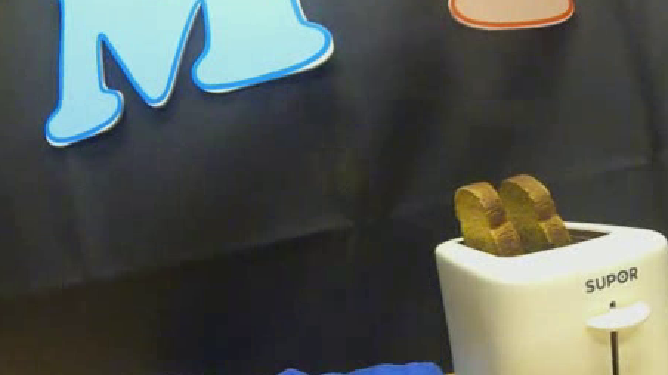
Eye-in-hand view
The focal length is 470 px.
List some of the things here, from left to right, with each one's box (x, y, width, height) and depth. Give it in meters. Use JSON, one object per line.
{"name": "toasted bread slice", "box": [454, 182, 71, 75], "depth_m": 0.334}
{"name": "toasted bread slice", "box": [498, 174, 74, 78], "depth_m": 0.330}

